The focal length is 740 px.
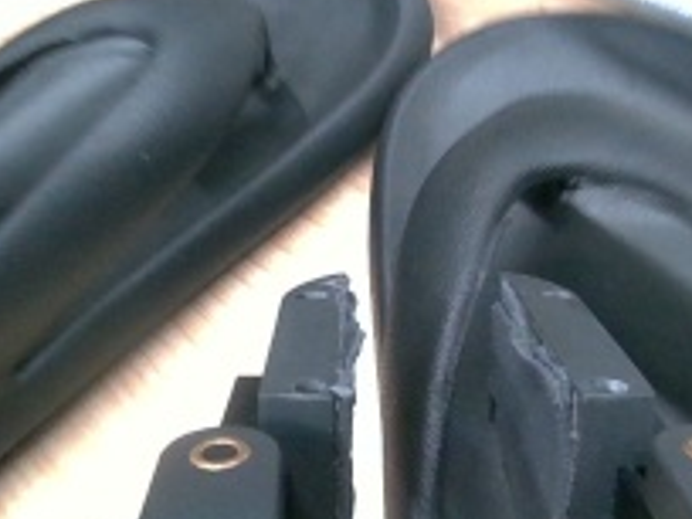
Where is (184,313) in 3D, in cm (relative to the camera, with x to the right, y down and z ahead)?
(-4.5, 1.5, 20.8)

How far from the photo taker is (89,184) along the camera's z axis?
0.17 m

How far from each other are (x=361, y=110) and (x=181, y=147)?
0.181 ft

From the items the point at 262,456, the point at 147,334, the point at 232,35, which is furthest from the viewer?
the point at 147,334

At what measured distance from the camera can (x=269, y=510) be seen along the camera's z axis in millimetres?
62

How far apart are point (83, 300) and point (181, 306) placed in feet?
0.11

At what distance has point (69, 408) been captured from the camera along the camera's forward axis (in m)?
0.20

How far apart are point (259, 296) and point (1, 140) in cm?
8.5

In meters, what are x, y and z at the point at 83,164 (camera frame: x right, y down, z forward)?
(-0.060, -0.022, 0.171)

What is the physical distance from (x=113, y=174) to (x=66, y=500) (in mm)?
84

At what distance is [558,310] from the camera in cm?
9.3

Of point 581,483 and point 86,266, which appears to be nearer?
point 581,483

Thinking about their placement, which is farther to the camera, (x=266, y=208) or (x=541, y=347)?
(x=266, y=208)

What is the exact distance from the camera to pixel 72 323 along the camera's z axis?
0.606ft

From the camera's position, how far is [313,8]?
0.24 m

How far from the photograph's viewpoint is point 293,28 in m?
0.24

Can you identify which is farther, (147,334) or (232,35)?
(147,334)

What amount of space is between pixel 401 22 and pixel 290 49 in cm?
3.6

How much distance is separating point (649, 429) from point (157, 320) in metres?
0.15

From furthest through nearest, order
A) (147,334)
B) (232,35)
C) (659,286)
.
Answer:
(147,334)
(232,35)
(659,286)

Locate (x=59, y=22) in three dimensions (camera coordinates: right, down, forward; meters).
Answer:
(-0.073, -0.061, 0.193)

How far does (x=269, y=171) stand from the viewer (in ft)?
0.66

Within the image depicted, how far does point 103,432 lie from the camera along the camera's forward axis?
195 millimetres
